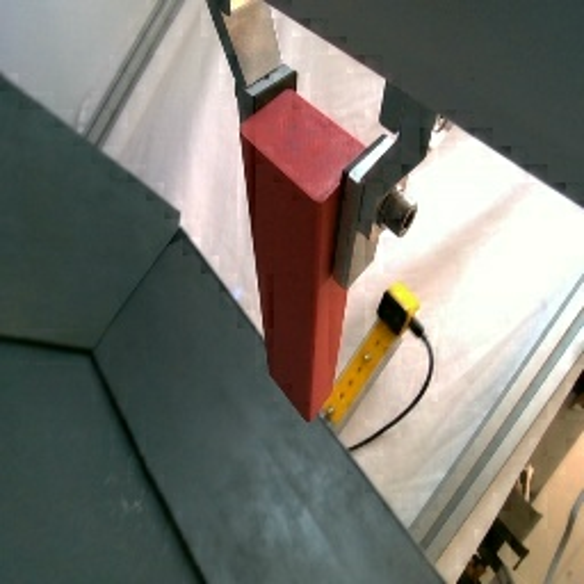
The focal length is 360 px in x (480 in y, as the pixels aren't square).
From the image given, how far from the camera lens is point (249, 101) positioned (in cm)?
12.6

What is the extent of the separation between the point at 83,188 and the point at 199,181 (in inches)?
13.05

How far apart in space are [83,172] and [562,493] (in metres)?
4.49

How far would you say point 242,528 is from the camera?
1.257 ft

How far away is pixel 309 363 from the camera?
0.598 feet

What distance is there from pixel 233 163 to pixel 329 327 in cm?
62.2

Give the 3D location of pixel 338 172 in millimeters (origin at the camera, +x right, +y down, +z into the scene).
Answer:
(17, -30, 115)

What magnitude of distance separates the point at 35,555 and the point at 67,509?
0.04 m

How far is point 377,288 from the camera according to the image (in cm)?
60.2

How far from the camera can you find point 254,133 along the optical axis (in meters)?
0.12

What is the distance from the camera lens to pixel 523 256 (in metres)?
0.51

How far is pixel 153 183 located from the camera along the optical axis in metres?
0.82

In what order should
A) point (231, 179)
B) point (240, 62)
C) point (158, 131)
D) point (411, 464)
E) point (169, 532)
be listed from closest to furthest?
point (240, 62) → point (169, 532) → point (411, 464) → point (231, 179) → point (158, 131)

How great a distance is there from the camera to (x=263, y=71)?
0.13 meters

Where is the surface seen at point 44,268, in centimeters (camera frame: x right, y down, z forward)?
(-27.8, -2.3, 40.9)

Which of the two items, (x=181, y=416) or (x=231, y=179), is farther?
(x=231, y=179)

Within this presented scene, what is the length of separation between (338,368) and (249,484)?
9.72 inches

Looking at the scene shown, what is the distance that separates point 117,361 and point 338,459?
11.82 inches

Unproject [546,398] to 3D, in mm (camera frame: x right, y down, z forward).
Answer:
(316, 94, 428)

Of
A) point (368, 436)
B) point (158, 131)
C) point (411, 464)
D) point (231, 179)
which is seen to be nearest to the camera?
point (411, 464)

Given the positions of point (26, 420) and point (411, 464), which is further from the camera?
point (411, 464)

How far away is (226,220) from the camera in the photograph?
0.72m
